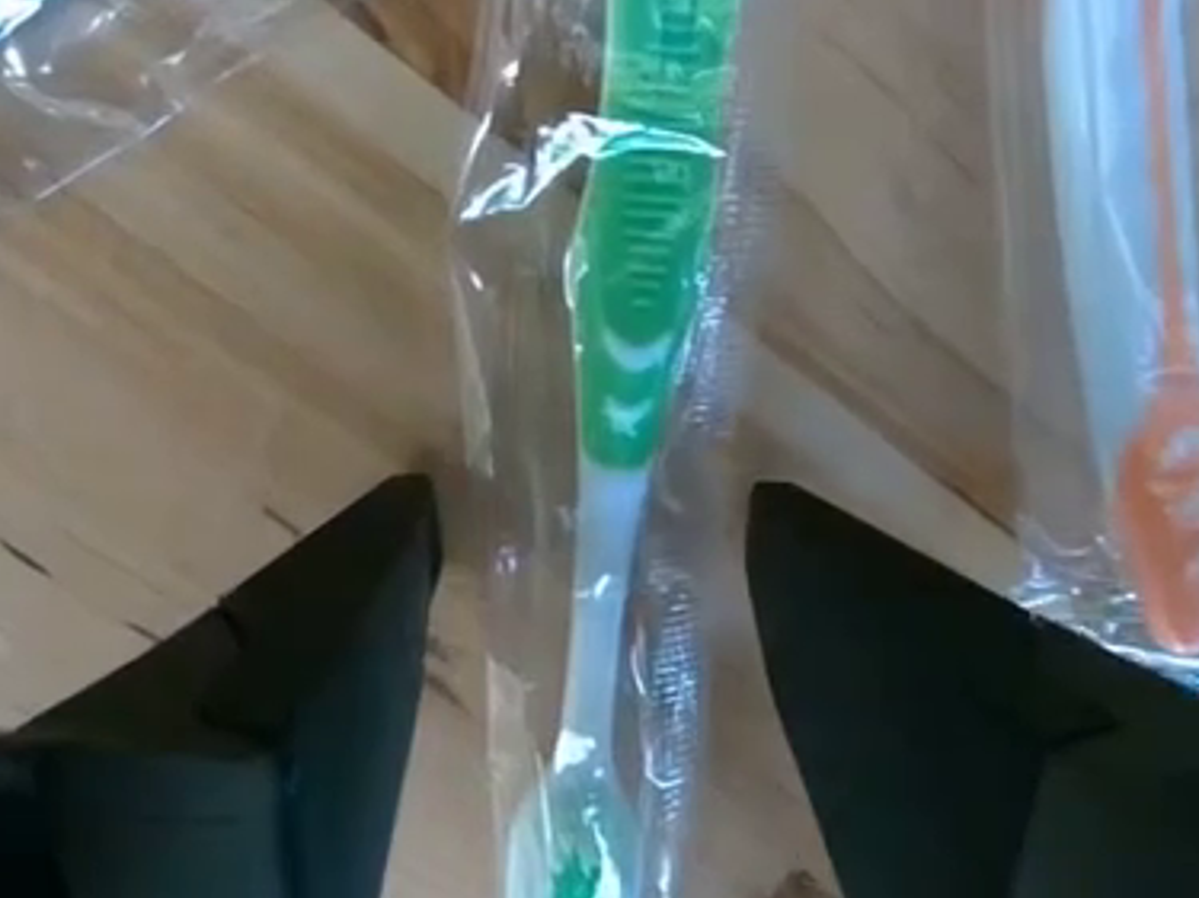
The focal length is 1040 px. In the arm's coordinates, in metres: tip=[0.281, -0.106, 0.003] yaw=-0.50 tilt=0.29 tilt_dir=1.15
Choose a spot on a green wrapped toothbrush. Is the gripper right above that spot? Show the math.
Green wrapped toothbrush: pixel (637, 327)
Going straight down, the gripper lands at: (594, 543)
Gap right in the picture ≈ 0.003 m
Gap up in the picture ≈ 0.023 m
Picture right, in the arm's axes = (cos(yaw), sin(yaw)) = (cos(-0.50), sin(-0.50)) = (0.878, -0.479)
Picture up, in the arm's axes = (-sin(yaw), cos(yaw)) = (0.479, 0.878)
Move = gap right × picture right + gap up × picture up = 0.003 × (0.878, -0.479) + 0.023 × (0.479, 0.878) = (0.014, 0.019) m
Goal = tip + move = (0.281, -0.106) + (0.014, 0.019) = (0.295, -0.087) m
Length of the move = √(0.014² + 0.019²) = 0.024 m
Lined up (within 0.02 m)? 0.024 ≥ 0.02, so no
